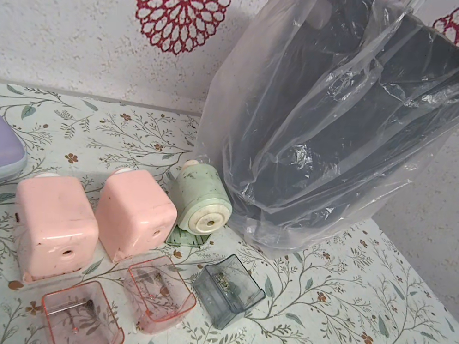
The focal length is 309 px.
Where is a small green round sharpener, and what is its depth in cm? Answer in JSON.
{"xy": [201, 202], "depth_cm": 32.4}
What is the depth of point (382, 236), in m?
0.597
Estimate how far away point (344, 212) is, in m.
0.352
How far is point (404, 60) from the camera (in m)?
0.257
